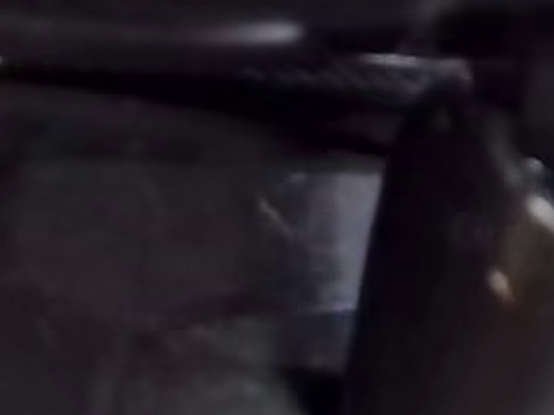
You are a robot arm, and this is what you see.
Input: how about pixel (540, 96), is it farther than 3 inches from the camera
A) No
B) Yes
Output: A)
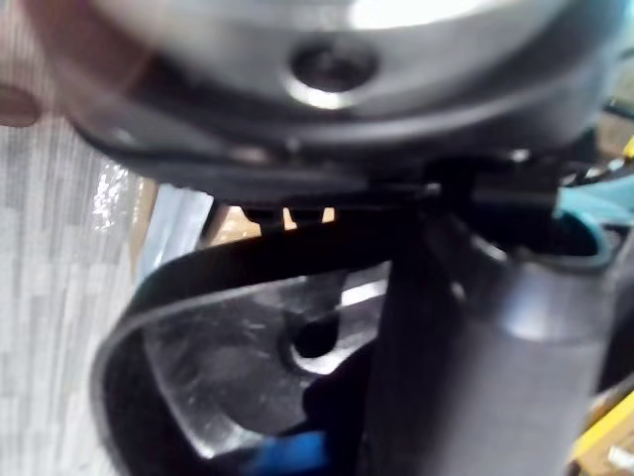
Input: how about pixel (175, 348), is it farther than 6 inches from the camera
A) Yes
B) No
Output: B)
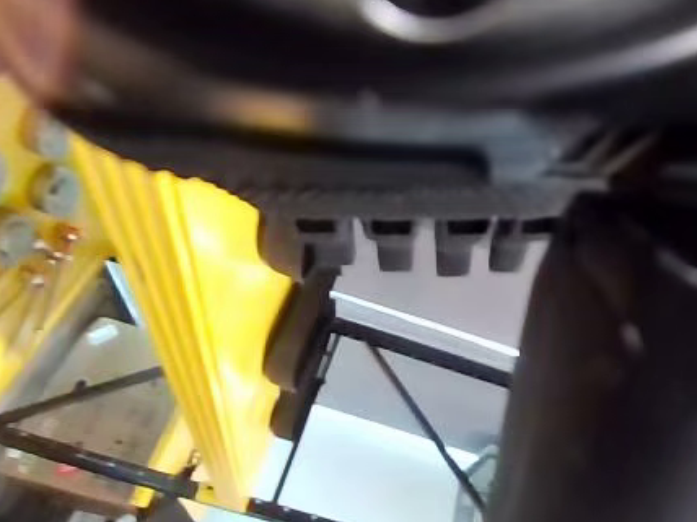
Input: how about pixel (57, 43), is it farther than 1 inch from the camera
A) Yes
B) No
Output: A)
